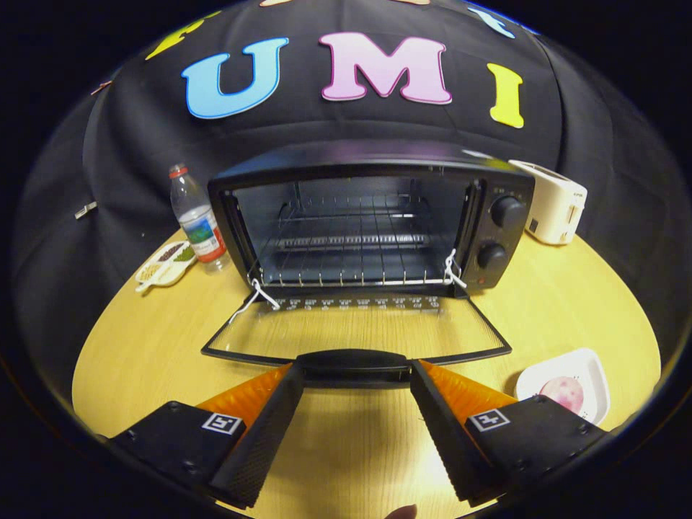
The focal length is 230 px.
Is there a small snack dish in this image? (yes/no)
yes
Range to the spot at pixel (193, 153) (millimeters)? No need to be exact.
about 531 mm
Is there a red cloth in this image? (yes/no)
no
